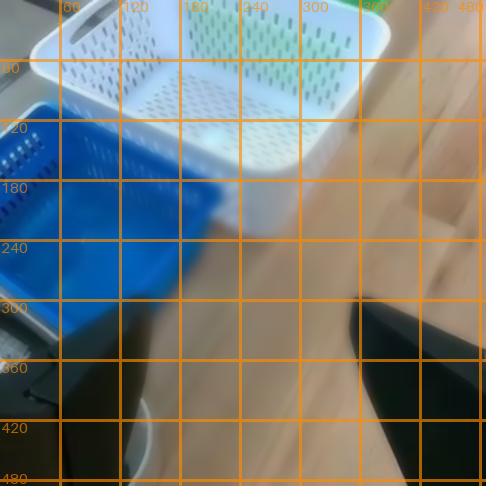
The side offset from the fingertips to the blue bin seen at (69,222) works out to 11.3 centimeters left.
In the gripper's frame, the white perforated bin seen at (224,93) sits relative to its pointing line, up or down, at 5.1 centimeters up.
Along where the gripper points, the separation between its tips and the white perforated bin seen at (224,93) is 28.9 centimeters.
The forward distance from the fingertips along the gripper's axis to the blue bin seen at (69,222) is 20.1 centimeters.
